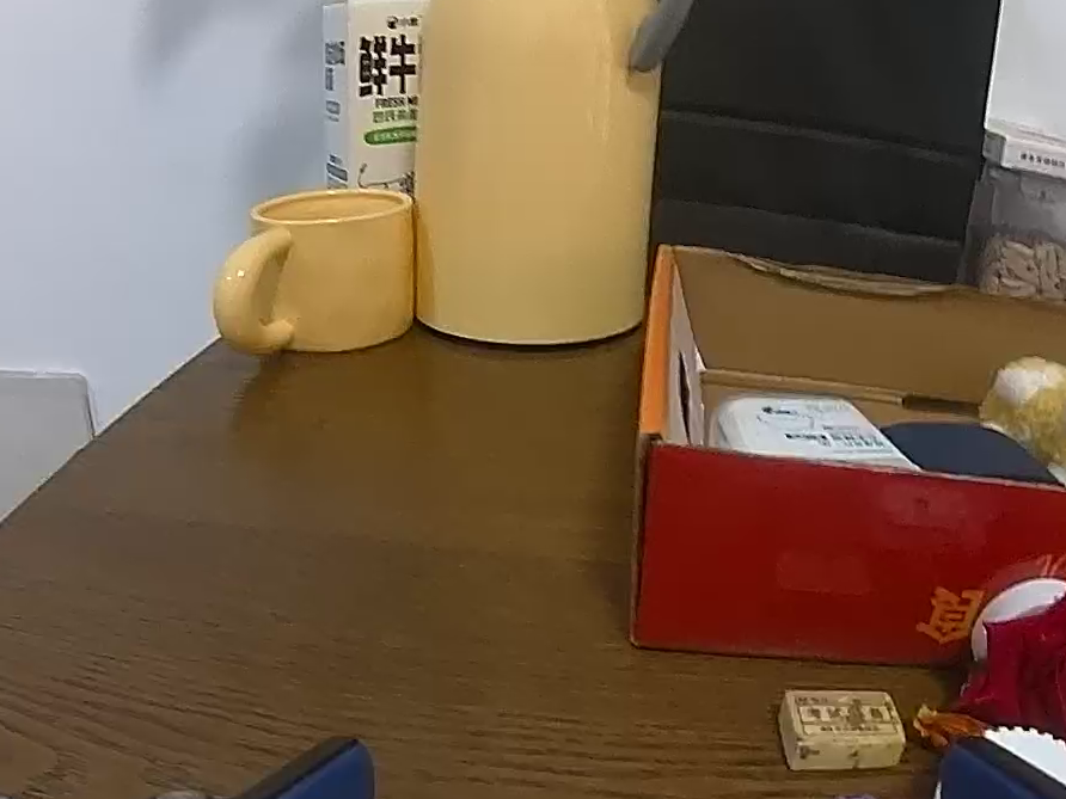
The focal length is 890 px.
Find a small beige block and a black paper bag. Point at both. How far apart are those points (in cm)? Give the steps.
Small beige block: at (845, 726), depth ≈ 23.6 cm
Black paper bag: at (834, 74), depth ≈ 54.4 cm
Gap across the image ≈ 36.7 cm
Depth gap = 54.4 - 23.6 = 30.8 cm
Straight-line distance = √(gap across the image² + depth gap²) = √(36.7² + 30.8²) = 47.9 cm
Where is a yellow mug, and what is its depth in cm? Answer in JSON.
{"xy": [329, 270], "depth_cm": 45.0}
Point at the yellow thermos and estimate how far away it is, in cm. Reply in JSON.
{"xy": [532, 85], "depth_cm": 42.3}
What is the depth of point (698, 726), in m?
0.25
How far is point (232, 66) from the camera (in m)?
0.65
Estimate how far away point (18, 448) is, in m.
0.85
